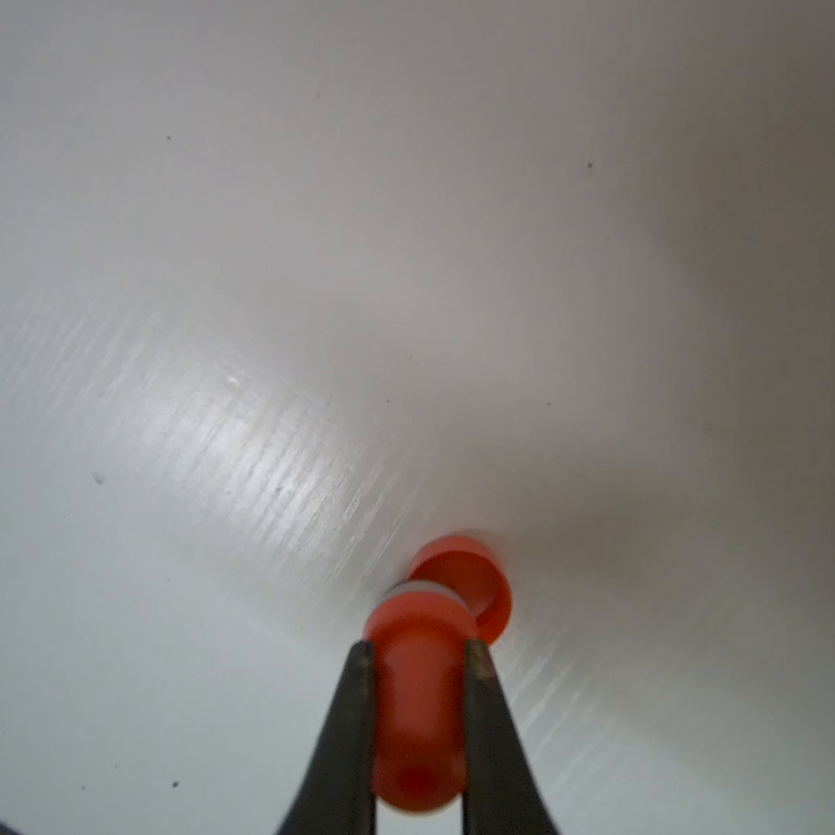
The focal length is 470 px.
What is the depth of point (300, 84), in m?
0.100
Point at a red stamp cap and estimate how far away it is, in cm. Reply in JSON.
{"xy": [476, 579], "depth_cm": 11.4}
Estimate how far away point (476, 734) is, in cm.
6.5
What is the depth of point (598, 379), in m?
0.111
